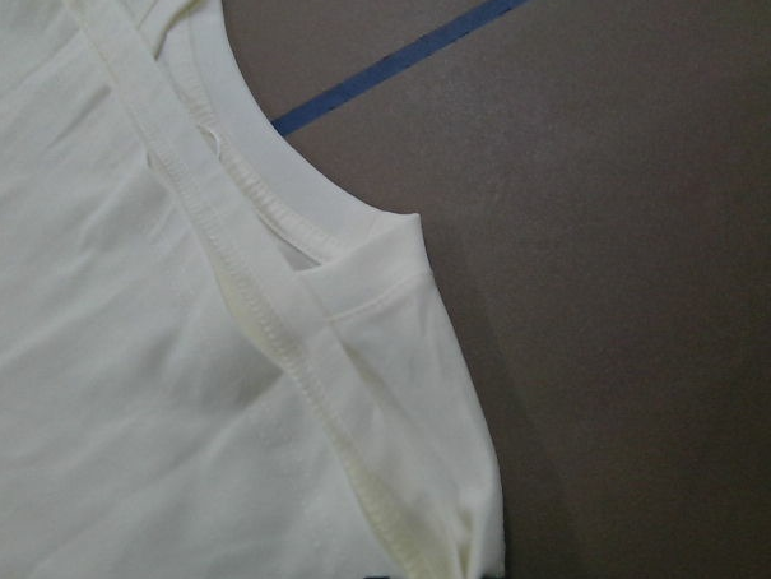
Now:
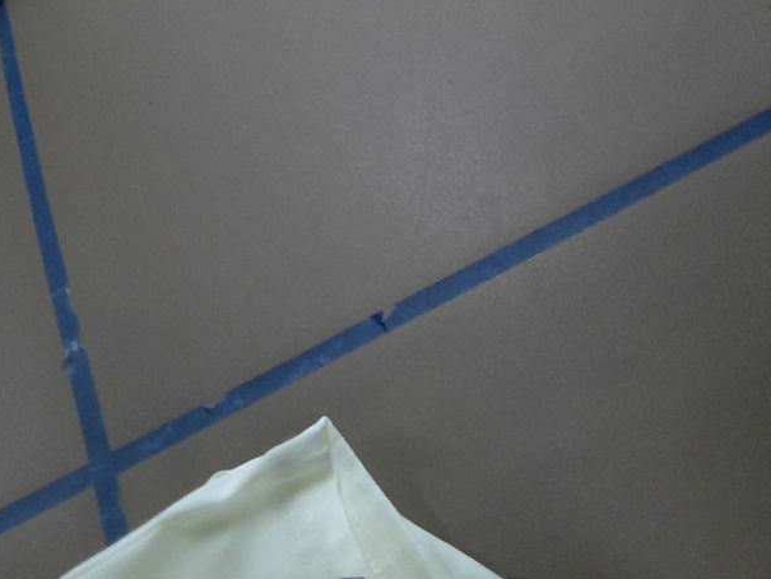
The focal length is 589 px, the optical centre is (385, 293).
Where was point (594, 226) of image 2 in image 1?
[444, 48]
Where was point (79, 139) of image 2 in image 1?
out of view
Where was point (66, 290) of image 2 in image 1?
out of view
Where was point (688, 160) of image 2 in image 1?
out of view
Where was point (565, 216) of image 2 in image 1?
[417, 40]
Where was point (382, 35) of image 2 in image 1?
out of view
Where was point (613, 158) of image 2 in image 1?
out of view
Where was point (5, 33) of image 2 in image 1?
out of view
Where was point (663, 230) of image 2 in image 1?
[512, 46]
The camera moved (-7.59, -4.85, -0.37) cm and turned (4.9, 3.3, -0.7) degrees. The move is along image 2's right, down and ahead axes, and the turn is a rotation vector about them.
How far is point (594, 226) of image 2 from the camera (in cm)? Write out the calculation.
Same point in image 1: (444, 48)
Lens distortion: small
Corrected for the turn = (444, 48) rotated by (-4.9, -3.3, 0.7) degrees = (411, 107)
Shift in x = 411 − 594 = -183 px
Pixels from centre = 411 − 385 = 26 px
Depth = (focal length × move right − pixels from centre × move ahead) / shift = (589 × (-7.59) − 26 × (-0.37)) / (-183) = (-4470.51 − (-9.62)) / (-183) = -4460.89 / (-183) = 24.4 cm
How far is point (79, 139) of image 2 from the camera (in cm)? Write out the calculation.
Same point in image 1: out of view, so can't triangulate
Estimated depth ≈ 32.9 cm
